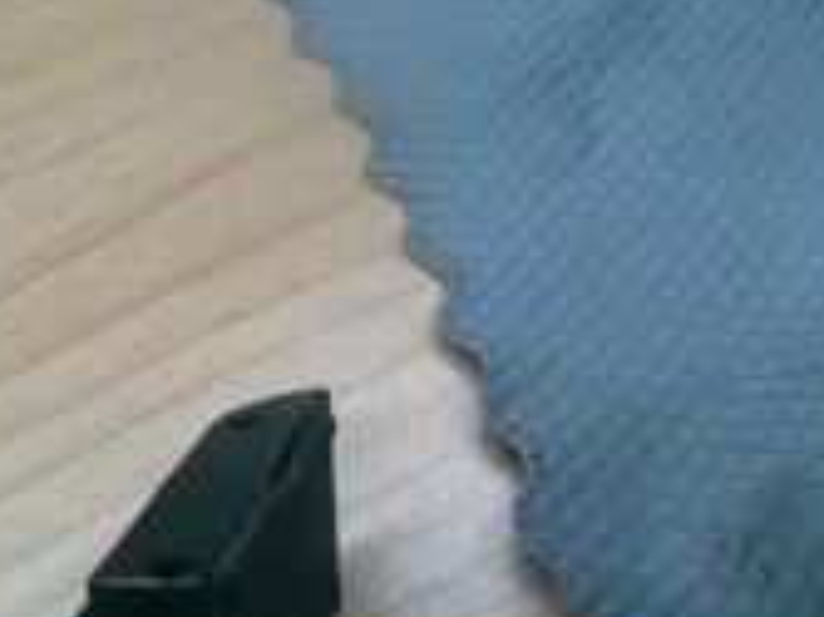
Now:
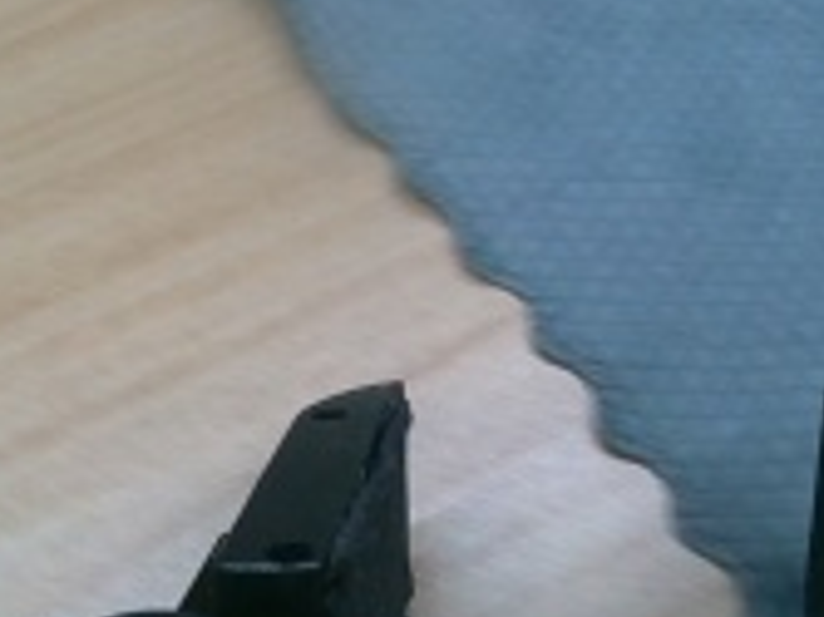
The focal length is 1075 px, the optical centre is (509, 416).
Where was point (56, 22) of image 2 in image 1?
out of view
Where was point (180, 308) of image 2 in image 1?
[2, 130]
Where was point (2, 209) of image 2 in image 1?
out of view
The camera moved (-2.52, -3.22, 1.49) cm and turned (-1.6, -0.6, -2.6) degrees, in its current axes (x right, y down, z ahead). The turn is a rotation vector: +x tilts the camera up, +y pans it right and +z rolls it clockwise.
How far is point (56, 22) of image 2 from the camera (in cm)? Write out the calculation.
Match in image 1: out of view, so can't triangulate
Depth by eye ≈ 14.9 cm
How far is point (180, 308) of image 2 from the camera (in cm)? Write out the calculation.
Match in image 1: (2, 130)
Lens distortion: small
Without the rotation = (2, 130) rotated by (1.6, 0.6, 2.6) degrees = (26, 76)
Disparity in y = 76 − 308 = -232 px
Pixels from centre = 76 − 416 = -340 px
Depth = (focal length × move down − pixels from centre × move ahead) ÷ disparity = (1075 × (-3.22) − (-340) × 1.49) ÷ (-232) = (-3461.5 − (-506.6)) ÷ (-232) = -2954.9 ÷ (-232) = 12.7 cm
